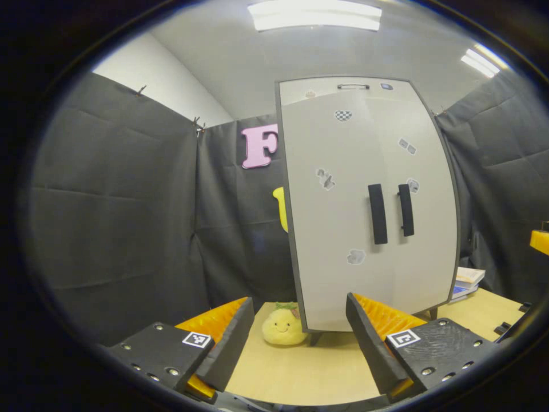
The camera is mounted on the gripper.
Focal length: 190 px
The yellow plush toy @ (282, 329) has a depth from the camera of 24.1 inches.
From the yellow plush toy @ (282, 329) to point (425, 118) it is 42.9 inches.
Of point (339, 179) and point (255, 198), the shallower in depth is point (339, 179).
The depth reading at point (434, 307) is 13.4 inches.
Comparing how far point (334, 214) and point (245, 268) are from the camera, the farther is point (245, 268).
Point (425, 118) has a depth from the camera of 15.6 inches.
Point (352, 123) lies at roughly 17.8 inches from the camera.
